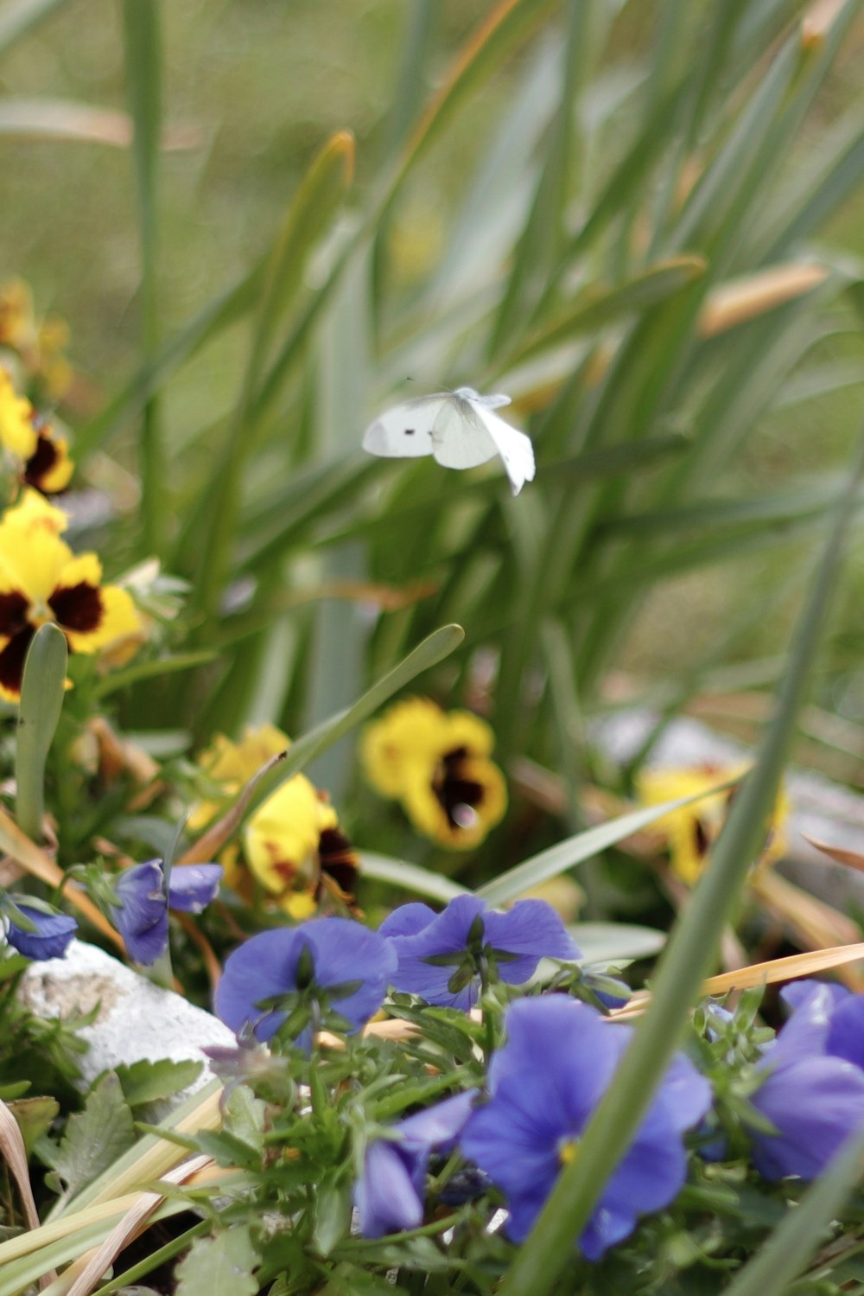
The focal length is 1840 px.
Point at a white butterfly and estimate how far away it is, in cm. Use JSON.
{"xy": [454, 433], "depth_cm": 47.0}
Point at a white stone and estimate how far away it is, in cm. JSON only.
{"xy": [122, 1011], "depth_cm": 53.9}
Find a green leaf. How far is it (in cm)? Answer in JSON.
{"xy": [578, 851], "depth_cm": 56.9}
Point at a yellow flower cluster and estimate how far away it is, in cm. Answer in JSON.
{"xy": [279, 828], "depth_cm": 58.0}
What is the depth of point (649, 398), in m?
0.78
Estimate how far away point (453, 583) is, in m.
0.82
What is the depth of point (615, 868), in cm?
80.4
